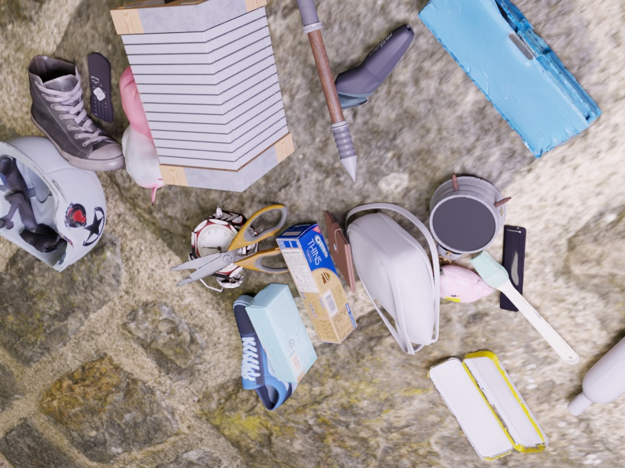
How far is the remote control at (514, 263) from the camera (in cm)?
88.9
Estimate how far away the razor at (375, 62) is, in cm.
81.4
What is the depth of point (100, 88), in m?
1.081
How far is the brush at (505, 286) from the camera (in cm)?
89.6
